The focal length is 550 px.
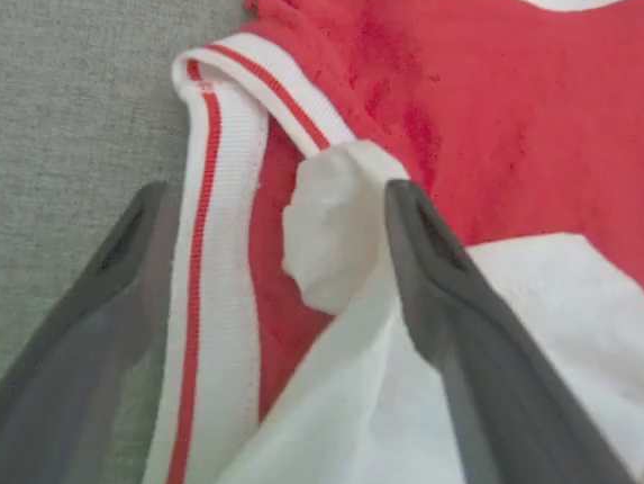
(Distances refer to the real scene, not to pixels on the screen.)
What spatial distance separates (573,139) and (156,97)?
126 millimetres

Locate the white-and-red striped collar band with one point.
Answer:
[215, 249]

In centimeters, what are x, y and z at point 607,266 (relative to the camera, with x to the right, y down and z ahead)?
(7.2, 0.5, 15.0)

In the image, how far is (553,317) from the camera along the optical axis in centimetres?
13.9

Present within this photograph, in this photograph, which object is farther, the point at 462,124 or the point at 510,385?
the point at 462,124

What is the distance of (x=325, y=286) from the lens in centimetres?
12.9

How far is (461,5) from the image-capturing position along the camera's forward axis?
0.164m

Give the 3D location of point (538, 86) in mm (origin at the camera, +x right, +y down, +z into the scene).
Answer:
(67, -49, 173)

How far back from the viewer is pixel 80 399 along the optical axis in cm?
6.8

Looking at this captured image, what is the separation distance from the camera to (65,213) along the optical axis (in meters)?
0.128

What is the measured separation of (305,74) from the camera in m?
0.141

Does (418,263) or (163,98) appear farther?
(163,98)

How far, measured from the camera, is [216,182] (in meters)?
0.136

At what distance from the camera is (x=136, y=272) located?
83mm

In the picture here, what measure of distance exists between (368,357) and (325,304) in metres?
0.021

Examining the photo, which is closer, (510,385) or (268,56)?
(510,385)

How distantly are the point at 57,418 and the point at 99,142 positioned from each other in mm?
88

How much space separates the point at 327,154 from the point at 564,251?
67 millimetres
